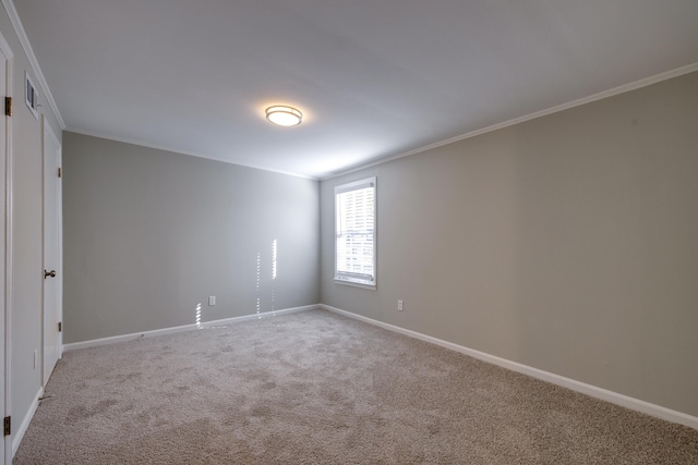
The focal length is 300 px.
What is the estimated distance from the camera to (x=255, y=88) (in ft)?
7.95

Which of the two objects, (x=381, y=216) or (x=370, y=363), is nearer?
(x=370, y=363)

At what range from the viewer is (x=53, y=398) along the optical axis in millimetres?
2340

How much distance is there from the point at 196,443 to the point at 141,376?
1331 mm

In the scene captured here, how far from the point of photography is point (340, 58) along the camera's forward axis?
79.6 inches

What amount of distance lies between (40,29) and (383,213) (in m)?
3.62

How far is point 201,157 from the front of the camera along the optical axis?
429cm

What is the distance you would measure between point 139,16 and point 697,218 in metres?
3.71

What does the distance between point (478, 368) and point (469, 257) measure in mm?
1130

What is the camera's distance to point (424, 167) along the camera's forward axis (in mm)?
3865

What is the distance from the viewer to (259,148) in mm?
3990

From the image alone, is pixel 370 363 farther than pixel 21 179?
Yes

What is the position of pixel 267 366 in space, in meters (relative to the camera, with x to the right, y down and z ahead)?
(-0.80, 1.33, 2.99)

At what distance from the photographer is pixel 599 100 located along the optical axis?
2.49 metres

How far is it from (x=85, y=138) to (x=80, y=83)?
4.62 ft

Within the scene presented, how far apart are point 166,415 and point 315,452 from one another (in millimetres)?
1158

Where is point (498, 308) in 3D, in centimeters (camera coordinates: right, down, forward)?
(153, 78, 309)

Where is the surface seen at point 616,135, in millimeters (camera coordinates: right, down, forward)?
(2127, -771, 2404)

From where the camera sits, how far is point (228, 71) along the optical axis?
218 centimetres

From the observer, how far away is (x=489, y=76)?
7.33 feet

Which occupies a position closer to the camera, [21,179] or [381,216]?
[21,179]

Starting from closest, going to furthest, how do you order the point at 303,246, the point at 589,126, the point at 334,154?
the point at 589,126 < the point at 334,154 < the point at 303,246

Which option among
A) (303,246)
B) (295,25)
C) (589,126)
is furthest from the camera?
(303,246)
